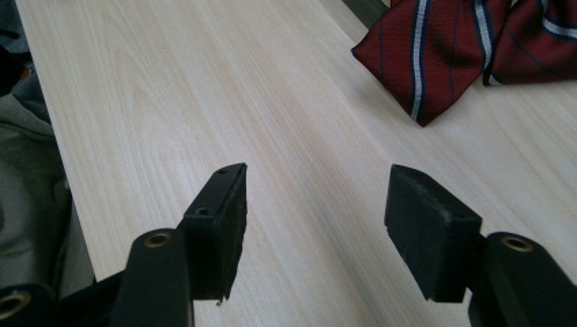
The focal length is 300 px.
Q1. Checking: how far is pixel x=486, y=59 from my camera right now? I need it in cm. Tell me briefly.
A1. Somewhere near 15.7 cm.

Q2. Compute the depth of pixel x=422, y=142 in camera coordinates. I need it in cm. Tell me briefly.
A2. About 17.0 cm from the camera.

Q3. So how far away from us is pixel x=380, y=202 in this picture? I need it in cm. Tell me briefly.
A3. Roughly 16.5 cm.

